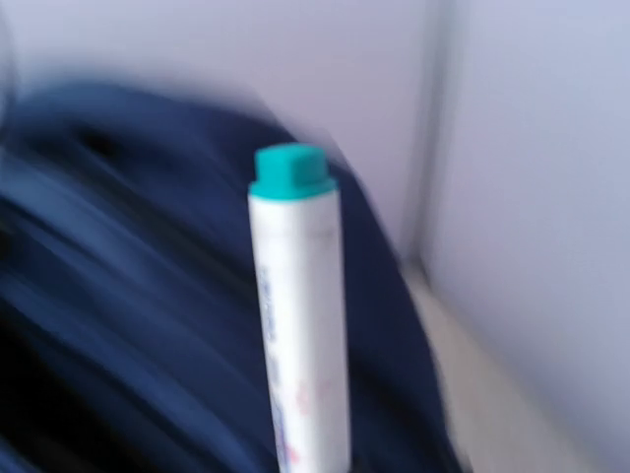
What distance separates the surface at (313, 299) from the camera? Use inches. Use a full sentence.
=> Measured from the camera, the surface at (313, 299) is 2.7 inches away.
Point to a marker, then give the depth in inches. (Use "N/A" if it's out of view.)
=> (295, 315), 2.7 inches
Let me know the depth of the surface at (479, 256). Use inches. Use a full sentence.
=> The surface at (479, 256) is at a depth of 30.2 inches.
